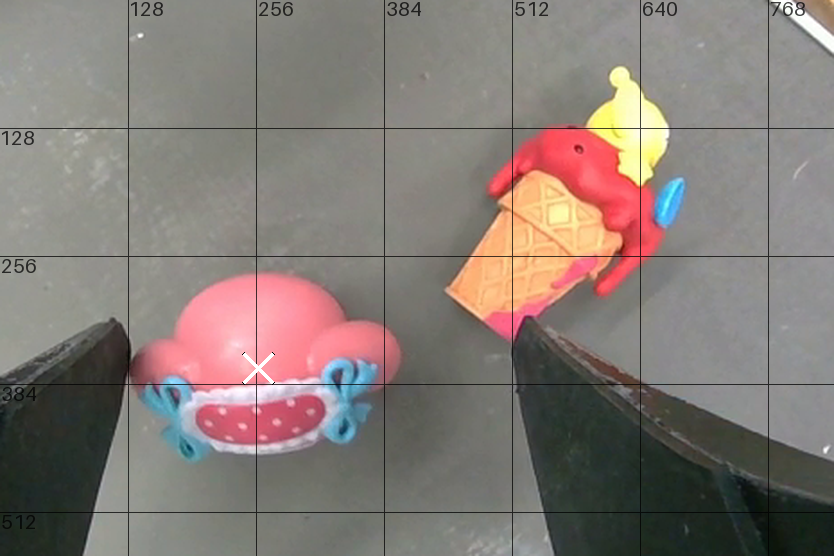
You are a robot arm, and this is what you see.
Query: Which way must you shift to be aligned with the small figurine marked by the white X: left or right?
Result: left
